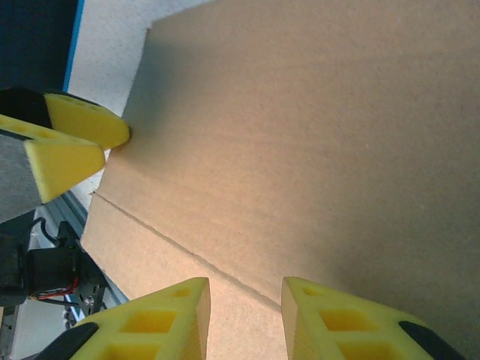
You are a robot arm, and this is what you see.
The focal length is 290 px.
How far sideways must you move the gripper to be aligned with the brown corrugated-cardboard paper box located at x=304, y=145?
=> Right: 0.030 m.
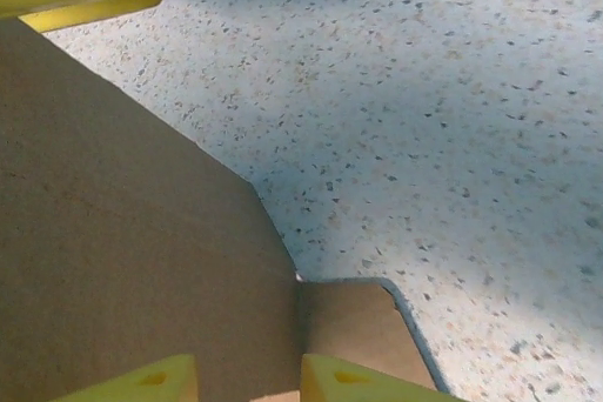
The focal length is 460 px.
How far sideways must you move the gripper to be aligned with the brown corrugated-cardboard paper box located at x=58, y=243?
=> Left: 0.038 m.
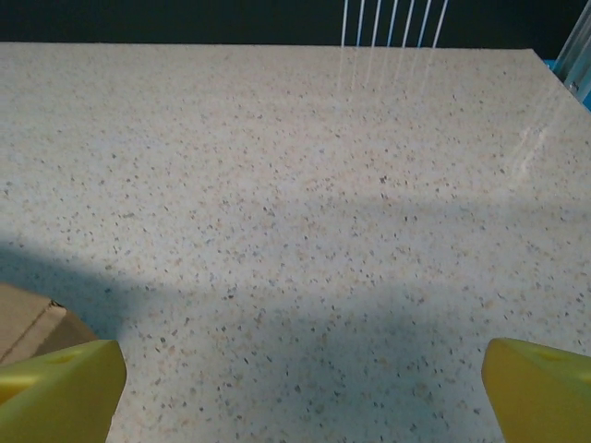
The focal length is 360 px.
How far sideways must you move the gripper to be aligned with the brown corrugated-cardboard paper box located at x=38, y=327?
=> Left: 0.108 m.
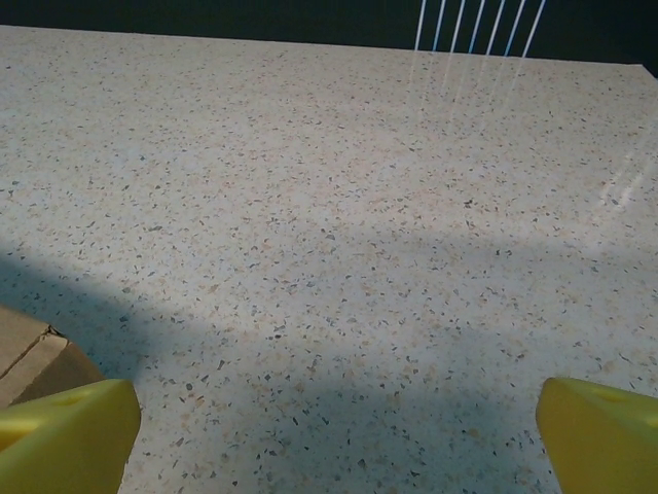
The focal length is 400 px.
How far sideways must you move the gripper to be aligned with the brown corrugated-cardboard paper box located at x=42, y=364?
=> Left: 0.090 m.
